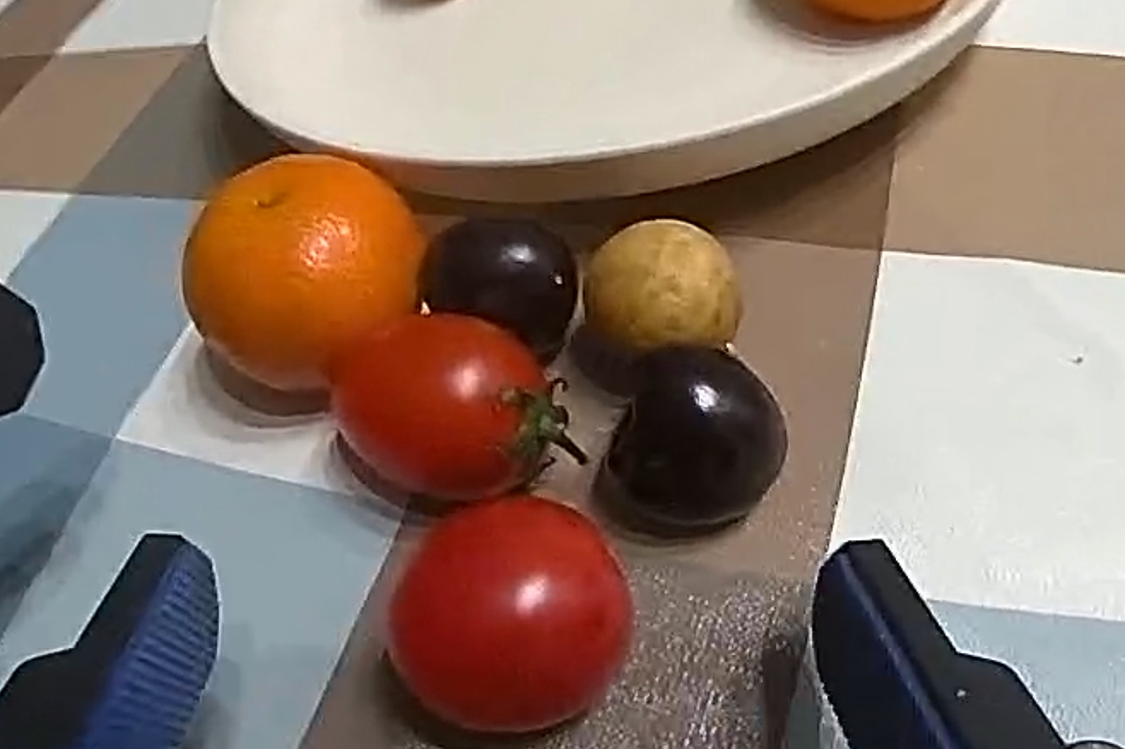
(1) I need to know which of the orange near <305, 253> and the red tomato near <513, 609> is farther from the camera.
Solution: orange
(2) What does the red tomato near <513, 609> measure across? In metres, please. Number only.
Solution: 0.030
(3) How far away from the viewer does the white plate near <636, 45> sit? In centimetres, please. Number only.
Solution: 22.9
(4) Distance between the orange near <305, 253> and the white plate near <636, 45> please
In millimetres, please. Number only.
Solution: 102
